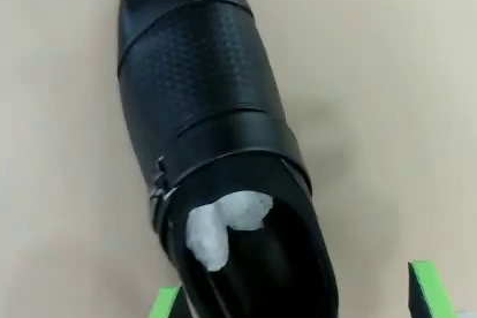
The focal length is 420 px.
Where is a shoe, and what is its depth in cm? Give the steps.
Location: (212, 137)
Edges: (150, 192), (297, 141)
Apparent size = √((297 − 150)² + (192 − 141)²) = 156 px
True size ≈ 7.4 cm
Distance from the camera = focal length × true size / apparent size = 420 × 7.4 / 156 = 19.9 cm
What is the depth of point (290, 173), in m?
0.184
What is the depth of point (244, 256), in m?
0.182
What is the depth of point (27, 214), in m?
0.238
